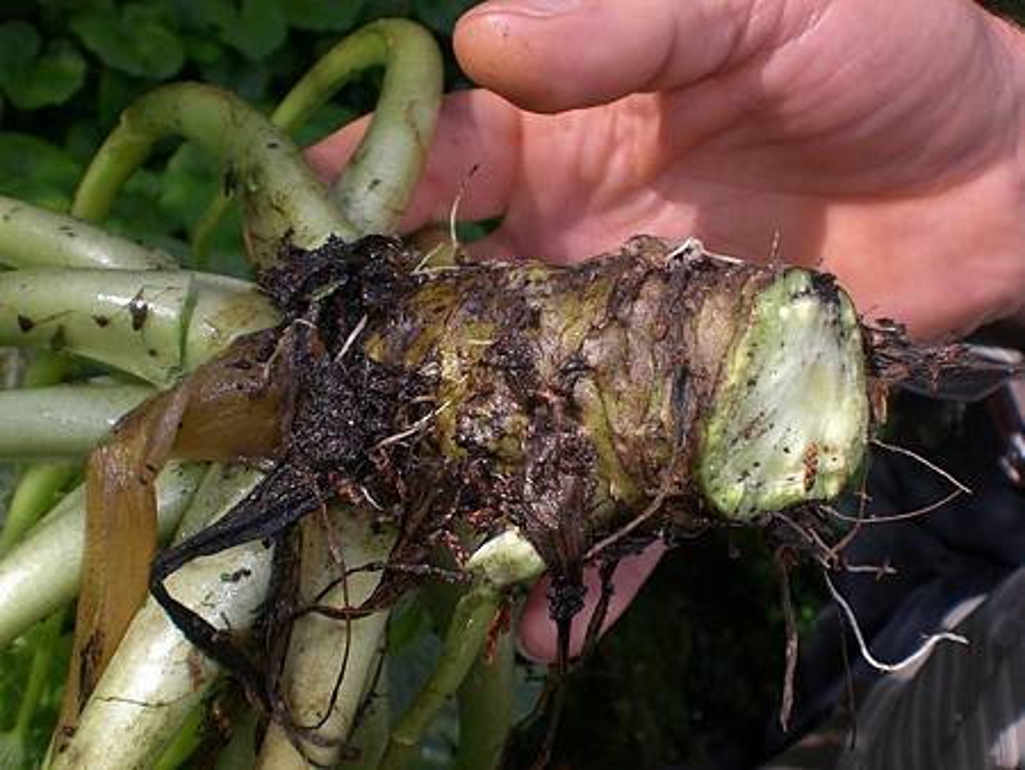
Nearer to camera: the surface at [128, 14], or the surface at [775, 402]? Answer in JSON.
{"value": "surface at [775, 402]"}
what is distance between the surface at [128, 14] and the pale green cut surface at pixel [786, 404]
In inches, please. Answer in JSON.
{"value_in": 11.6}
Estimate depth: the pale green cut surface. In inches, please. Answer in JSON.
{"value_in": 16.9}
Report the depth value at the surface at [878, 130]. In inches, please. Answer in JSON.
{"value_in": 21.4}
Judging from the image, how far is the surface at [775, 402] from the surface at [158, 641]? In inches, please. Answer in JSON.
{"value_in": 5.3}
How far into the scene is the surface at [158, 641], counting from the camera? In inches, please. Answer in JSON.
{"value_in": 17.5}
